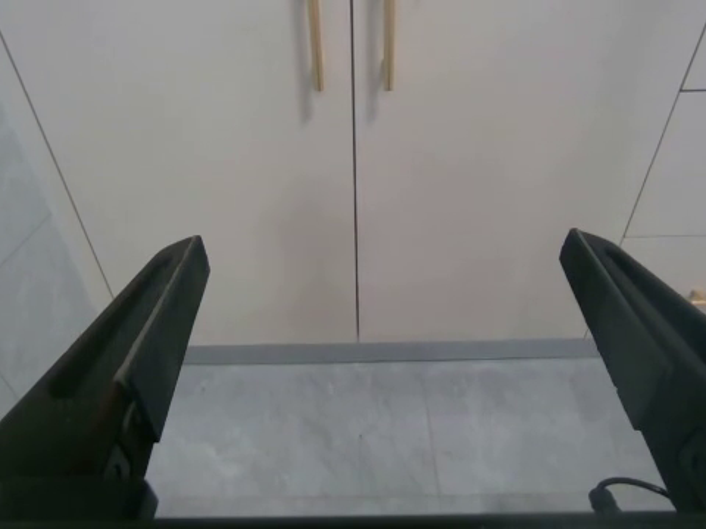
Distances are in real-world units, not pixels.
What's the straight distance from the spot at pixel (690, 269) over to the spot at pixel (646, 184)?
21.5 cm

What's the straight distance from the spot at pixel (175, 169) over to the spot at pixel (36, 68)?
19.3 cm

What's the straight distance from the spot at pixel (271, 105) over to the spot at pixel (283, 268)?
26.6 cm

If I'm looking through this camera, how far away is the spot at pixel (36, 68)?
56.5 cm

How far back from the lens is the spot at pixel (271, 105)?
59.8 cm

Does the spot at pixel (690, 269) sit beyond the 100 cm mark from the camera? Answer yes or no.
no

